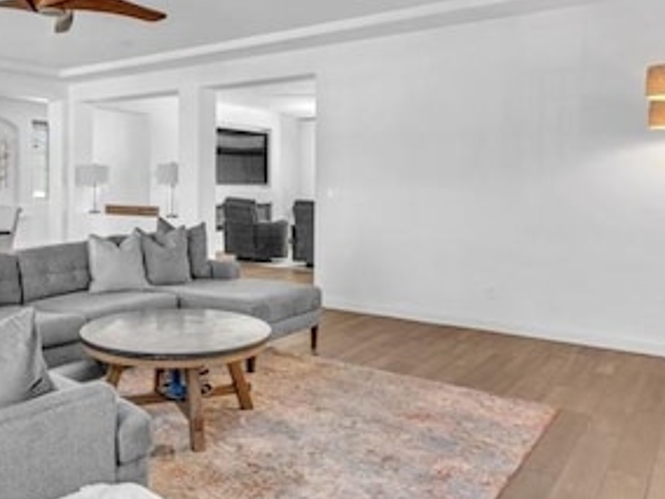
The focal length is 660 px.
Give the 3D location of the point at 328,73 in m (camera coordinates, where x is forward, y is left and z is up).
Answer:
(6.56, 0.06, 1.79)

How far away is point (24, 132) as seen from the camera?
28.5 feet

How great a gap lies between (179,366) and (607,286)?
3610 millimetres

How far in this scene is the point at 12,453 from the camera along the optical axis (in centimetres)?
184

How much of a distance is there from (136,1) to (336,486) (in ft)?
13.2

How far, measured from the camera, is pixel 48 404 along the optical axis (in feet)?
6.42

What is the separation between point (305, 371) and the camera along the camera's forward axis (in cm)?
436

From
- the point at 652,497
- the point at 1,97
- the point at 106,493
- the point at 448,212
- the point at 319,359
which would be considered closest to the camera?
the point at 106,493

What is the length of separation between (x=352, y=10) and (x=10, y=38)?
361 cm

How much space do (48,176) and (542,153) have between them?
6772mm

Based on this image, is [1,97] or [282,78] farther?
[1,97]

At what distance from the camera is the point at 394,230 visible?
247 inches

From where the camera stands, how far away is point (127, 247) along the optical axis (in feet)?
15.5

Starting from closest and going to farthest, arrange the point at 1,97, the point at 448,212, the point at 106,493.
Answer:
the point at 106,493
the point at 448,212
the point at 1,97

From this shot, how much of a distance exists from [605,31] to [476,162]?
1379mm

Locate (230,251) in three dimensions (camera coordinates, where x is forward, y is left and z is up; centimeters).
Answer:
(1016, 163, -1)

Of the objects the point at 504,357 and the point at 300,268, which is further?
the point at 300,268

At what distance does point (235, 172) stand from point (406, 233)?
6108mm

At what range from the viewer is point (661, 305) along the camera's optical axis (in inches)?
204

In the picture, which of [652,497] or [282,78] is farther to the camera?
[282,78]

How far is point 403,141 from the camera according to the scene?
617 centimetres

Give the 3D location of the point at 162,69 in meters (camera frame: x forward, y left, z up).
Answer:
(7.73, 2.12, 2.24)

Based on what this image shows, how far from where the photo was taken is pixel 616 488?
303 cm
